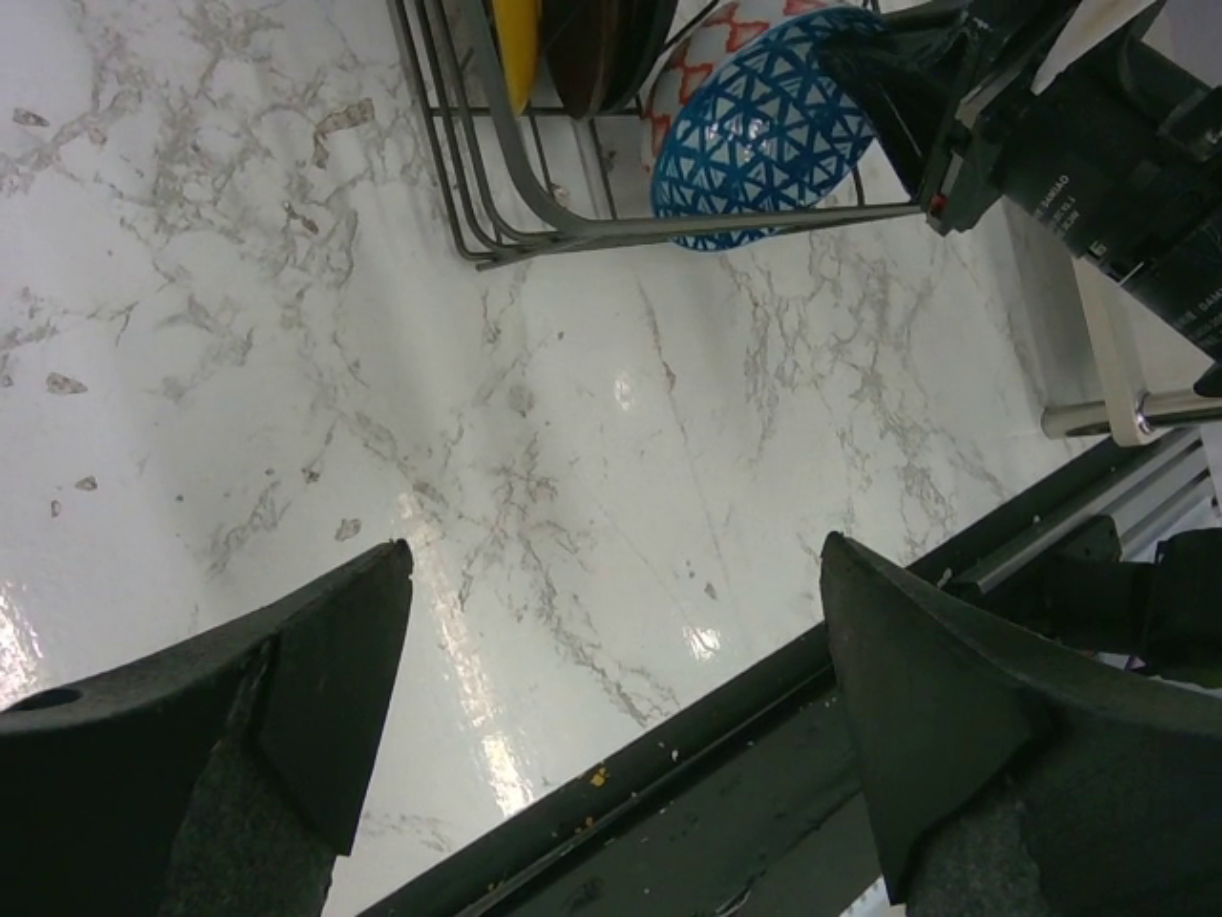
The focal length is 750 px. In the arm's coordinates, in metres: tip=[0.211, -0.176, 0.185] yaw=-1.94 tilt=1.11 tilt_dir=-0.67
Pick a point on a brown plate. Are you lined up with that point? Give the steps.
Brown plate: at (583, 29)
Spot straight below the gripper: (389, 564)
Offset right in the image ~ 0.045 m
Offset up in the image ~ 0.204 m
Image right, in the arm's axes = (cos(yaw), sin(yaw)) = (cos(-1.94), sin(-1.94)) = (-0.361, -0.933)
Image up, in the arm's axes = (-sin(yaw), cos(yaw)) = (0.933, -0.361)
Move = offset right * image right + offset up * image up = 0.045 * (-0.361, -0.933) + 0.204 * (0.933, -0.361) = (0.174, -0.116) m
Goal = tip + move = (0.211, -0.176) + (0.174, -0.116) = (0.385, -0.292) m
Length of the move = sqrt(0.174**2 + (-0.116)**2) = 0.209 m
Lined up (within 0.02 m)? 0.209 >= 0.02, so no
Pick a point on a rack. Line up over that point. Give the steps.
Rack: at (510, 228)
Spot straight below the gripper: (389, 564)
Offset right in the image ~ 0.045 m
Offset up in the image ~ 0.149 m
Image right, in the arm's axes = (cos(yaw), sin(yaw)) = (cos(-1.94), sin(-1.94)) = (-0.361, -0.933)
Image up, in the arm's axes = (-sin(yaw), cos(yaw)) = (0.933, -0.361)
Move = offset right * image right + offset up * image up = 0.045 * (-0.361, -0.933) + 0.149 * (0.933, -0.361) = (0.123, -0.096) m
Goal = tip + move = (0.211, -0.176) + (0.123, -0.096) = (0.334, -0.272) m
Length of the move = sqrt(0.123**2 + (-0.096)**2) = 0.156 m
Already lined up (within 0.02 m)? 0.156 >= 0.02, so no
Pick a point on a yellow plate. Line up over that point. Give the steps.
Yellow plate: at (524, 48)
Spot straight below the gripper: (389, 564)
Offset right in the image ~ 0.021 m
Offset up in the image ~ 0.186 m
Image right, in the arm's axes = (cos(yaw), sin(yaw)) = (cos(-1.94), sin(-1.94)) = (-0.361, -0.933)
Image up, in the arm's axes = (-sin(yaw), cos(yaw)) = (0.933, -0.361)
Move = offset right * image right + offset up * image up = 0.021 * (-0.361, -0.933) + 0.186 * (0.933, -0.361) = (0.166, -0.087) m
Goal = tip + move = (0.211, -0.176) + (0.166, -0.087) = (0.377, -0.263) m
Length of the move = sqrt(0.166**2 + (-0.087)**2) = 0.187 m
Already lined up (within 0.02 m)? 0.187 >= 0.02, so no
